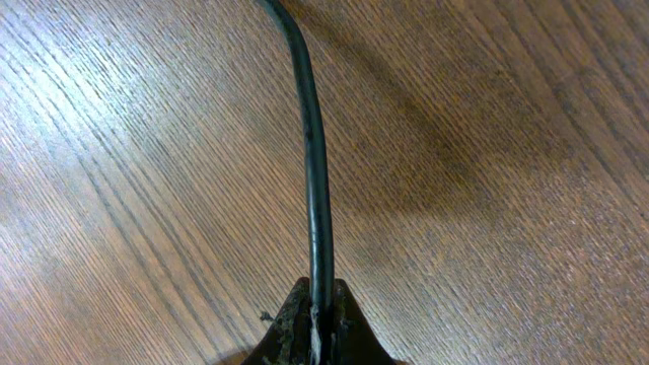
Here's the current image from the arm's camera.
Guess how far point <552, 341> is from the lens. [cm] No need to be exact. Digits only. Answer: 11
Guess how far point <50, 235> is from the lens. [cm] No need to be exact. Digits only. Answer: 16
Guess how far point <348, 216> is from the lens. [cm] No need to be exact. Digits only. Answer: 12
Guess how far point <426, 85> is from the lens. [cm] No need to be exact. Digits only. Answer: 11
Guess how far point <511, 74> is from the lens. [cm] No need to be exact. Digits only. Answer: 10
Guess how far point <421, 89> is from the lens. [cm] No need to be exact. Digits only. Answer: 11
